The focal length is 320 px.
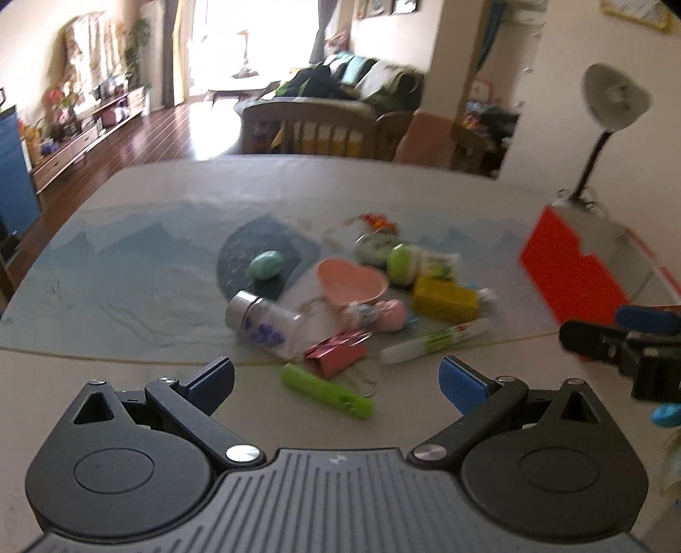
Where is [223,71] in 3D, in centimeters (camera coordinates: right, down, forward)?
(-156.9, -293.5, 350.4)

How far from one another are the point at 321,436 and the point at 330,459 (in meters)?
0.188

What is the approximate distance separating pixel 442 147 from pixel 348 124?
0.362 m

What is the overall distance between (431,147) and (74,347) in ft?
3.715

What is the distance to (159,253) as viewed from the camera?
13.82 inches

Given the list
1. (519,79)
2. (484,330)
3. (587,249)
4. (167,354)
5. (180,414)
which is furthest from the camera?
(519,79)

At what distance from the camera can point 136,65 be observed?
268.8 centimetres

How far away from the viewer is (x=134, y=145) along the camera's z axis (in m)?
2.580

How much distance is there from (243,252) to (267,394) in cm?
18.5

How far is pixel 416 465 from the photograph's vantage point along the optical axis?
0.184ft

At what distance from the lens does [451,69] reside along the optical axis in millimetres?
1652

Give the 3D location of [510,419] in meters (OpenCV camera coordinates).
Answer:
(0.049, 0.038, 0.075)

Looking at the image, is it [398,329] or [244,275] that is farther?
[244,275]

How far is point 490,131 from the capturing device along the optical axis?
2856 millimetres

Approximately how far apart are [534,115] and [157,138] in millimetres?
3307

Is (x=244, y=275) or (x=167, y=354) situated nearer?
(x=167, y=354)

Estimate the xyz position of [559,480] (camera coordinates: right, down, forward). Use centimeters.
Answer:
(4.3, 3.8, 4.2)

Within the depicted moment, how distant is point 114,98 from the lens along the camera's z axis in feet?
8.035

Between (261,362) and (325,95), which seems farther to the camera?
(325,95)

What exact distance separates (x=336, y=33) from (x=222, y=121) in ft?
6.914

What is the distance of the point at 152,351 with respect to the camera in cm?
25.5

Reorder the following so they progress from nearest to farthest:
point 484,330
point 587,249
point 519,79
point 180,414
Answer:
point 180,414
point 484,330
point 587,249
point 519,79

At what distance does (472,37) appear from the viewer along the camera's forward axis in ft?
4.882
